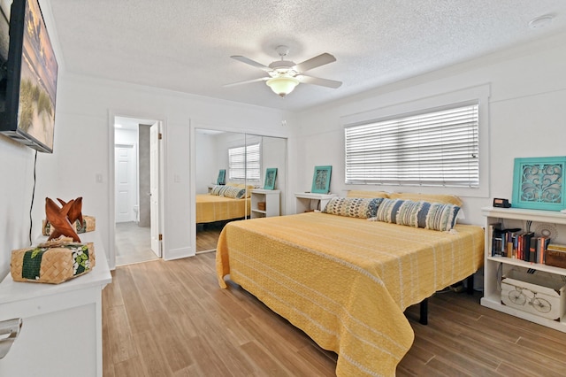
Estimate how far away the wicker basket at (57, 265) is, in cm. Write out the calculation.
Edges: (10, 269), (95, 259)
Physical size ≈ 33.1 cm
Apparent size = √((95 − 10)² + (269 − 259)²) = 86 px
Focal length ≈ 280 px
Distance = focal length × physical size / apparent size = 280 × 33.1 / 86 = 107.8 cm
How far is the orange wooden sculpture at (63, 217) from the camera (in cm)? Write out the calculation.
Edges: (78, 197), (78, 242)
Physical size ≈ 23.5 cm
Apparent size = 242 − 197 = 45 px
Distance = focal length × physical size / apparent size = 280 × 23.5 / 45 = 146.2 cm
